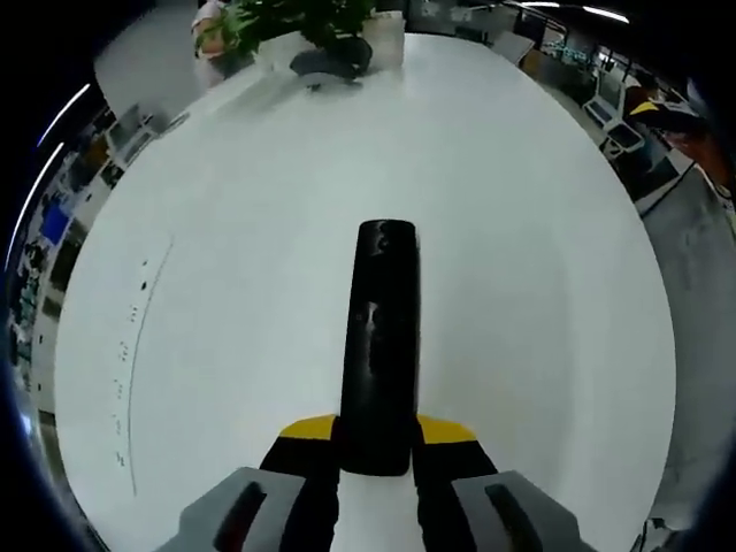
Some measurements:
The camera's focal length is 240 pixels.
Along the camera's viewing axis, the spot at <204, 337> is 15 cm out.
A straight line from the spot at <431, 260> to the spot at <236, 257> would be 15 cm long.
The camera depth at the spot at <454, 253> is 16 cm.
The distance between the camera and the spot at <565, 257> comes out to 16 cm.
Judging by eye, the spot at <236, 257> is 17 cm from the camera.
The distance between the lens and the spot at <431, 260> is 16 cm.
